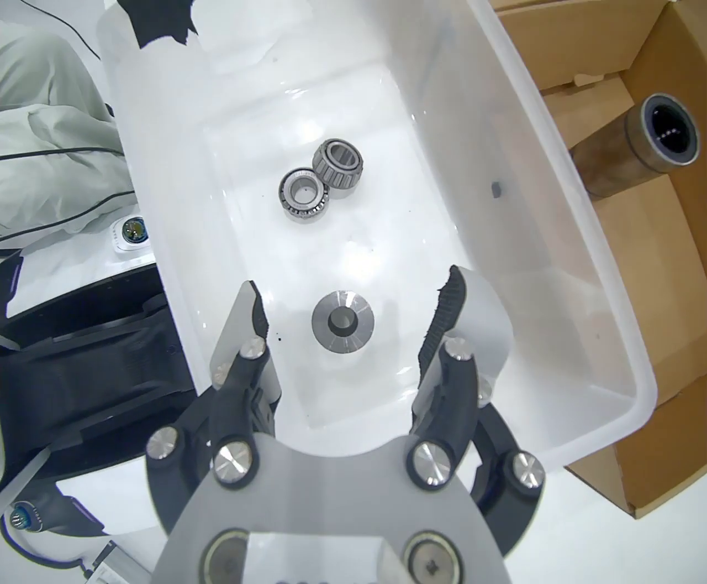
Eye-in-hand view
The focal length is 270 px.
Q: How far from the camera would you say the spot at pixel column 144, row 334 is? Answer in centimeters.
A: 50.4
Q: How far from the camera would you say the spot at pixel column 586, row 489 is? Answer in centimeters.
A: 19.2
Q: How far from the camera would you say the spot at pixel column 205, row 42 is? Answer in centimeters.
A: 15.6
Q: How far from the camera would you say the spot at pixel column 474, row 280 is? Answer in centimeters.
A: 9.9
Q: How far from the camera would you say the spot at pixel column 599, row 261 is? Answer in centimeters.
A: 11.2
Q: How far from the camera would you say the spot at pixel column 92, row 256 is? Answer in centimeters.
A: 43.6
